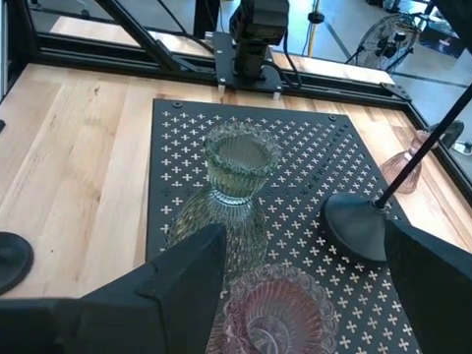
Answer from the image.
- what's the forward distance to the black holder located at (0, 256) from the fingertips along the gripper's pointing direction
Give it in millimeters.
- Still 150 mm.
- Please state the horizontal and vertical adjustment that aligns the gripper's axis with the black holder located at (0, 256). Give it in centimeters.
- Move the gripper 26.6 cm to the left and 11.3 cm down.
